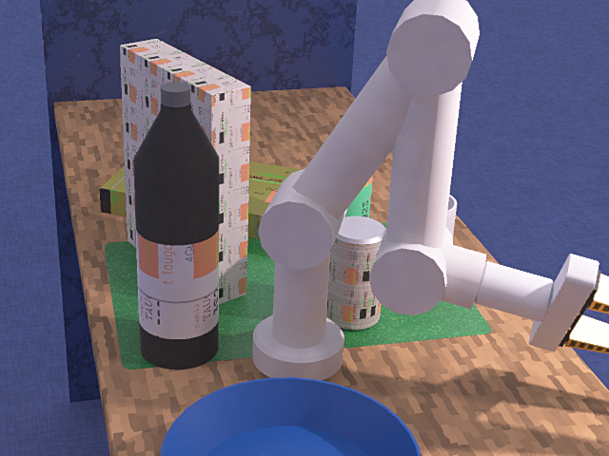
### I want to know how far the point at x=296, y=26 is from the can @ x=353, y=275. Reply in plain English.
distance from the point at x=296, y=26 to the can @ x=353, y=275 is roughly 0.82 m

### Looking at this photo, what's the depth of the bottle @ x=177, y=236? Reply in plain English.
The camera's distance to the bottle @ x=177, y=236 comes out to 1.07 m.

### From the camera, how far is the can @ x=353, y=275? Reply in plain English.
The can @ x=353, y=275 sits 1.19 m from the camera.

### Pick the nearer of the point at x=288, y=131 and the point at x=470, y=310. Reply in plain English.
Of the two, the point at x=288, y=131 and the point at x=470, y=310, the one nearest the camera is the point at x=470, y=310.

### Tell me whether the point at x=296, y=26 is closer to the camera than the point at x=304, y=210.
no

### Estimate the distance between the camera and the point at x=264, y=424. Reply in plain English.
The distance between the lens and the point at x=264, y=424 is 1.06 m.

